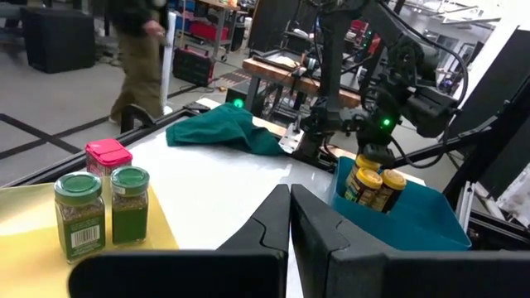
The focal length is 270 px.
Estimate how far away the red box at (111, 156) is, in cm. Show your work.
Actual size ≈ 6.7 cm
Opposite edges: (86, 160), (130, 154)
Size in the image = sqrt((130 - 86)^2 + (160 - 154)^2) = 44 px
Distance = focal length * actual size / size in the image = 270 * 6.7 / 44 = 41.1 cm
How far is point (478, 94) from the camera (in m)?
3.53
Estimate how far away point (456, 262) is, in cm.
3.5
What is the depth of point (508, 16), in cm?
351.9
